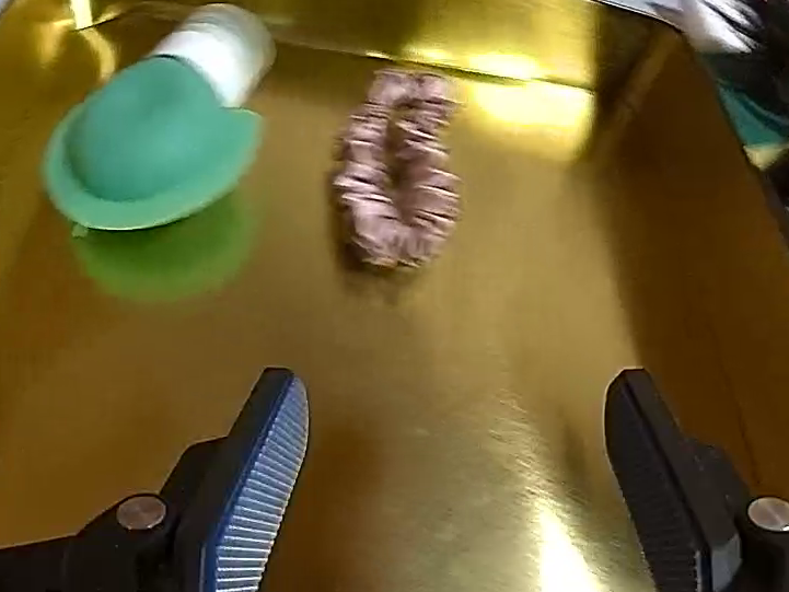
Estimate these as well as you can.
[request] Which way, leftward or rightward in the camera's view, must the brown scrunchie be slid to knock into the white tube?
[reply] Leftward
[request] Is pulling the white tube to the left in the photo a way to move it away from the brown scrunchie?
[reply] Yes
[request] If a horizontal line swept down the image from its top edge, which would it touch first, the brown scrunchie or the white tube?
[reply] The white tube
